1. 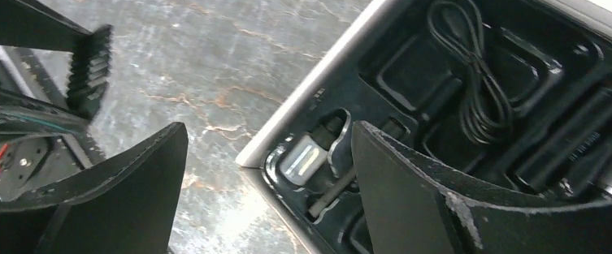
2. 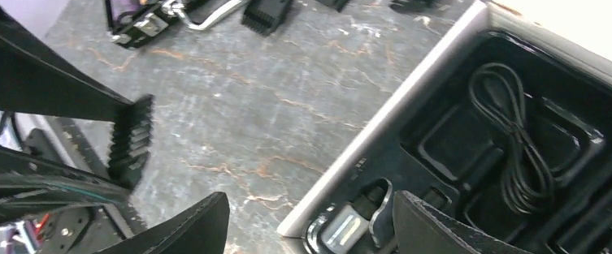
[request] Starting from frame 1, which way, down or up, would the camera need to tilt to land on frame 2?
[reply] Up.
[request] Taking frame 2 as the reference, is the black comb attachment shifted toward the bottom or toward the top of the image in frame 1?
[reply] Toward the top.
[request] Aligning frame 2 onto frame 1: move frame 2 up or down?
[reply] Up.
